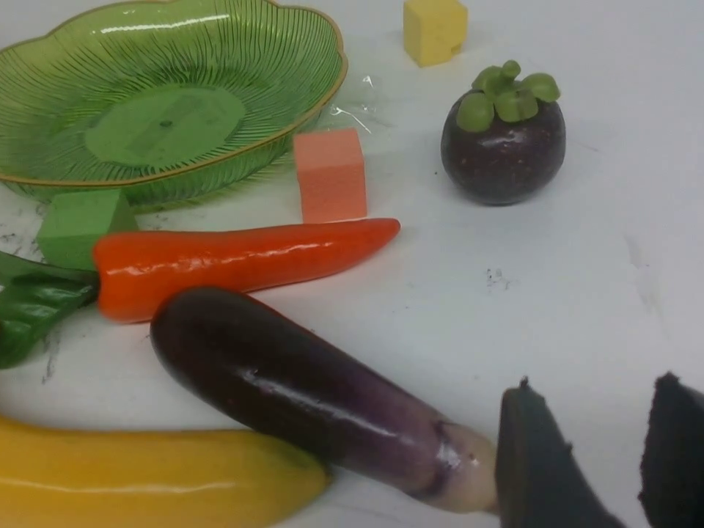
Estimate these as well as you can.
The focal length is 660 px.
Measure the straight-line distance from the surface at 349,254 to the surface at 340,480.
Answer:
I'd say 11.6 cm.
Measure the straight-line distance from the surface at 225,122 to the surface at 461,122.
Answer:
I'd say 17.5 cm.
Measure the straight-line distance from the surface at 68,161 to the surface at 328,278.
Answer:
I'd say 20.1 cm.
